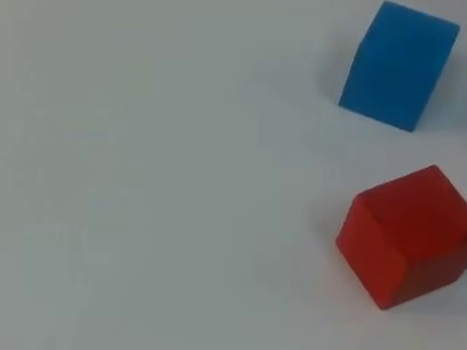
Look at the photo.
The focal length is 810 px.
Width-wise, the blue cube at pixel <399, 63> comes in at 50 millimetres.
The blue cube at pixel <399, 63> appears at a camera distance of 483 millimetres.
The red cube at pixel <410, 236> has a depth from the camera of 411 millimetres.
